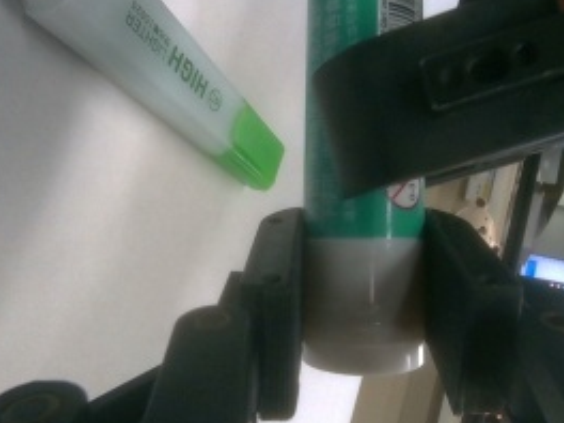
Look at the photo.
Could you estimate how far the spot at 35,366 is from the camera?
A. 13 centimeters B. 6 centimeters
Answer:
A.
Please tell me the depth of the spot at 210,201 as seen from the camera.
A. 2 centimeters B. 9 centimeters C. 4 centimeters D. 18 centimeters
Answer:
D.
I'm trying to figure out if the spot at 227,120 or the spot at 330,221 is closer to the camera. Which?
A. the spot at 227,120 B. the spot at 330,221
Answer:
B.
